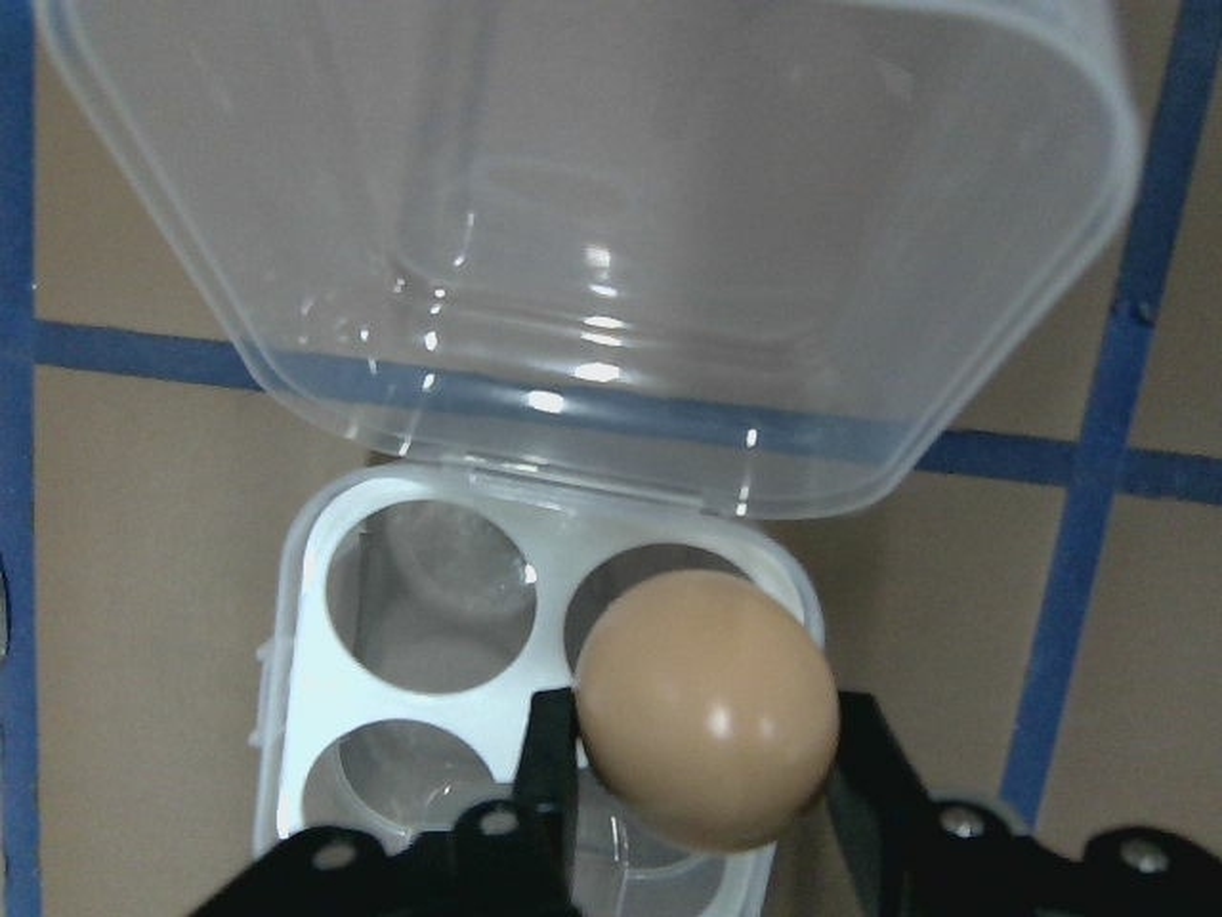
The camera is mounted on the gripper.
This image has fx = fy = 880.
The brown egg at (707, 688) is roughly 4.7cm across.
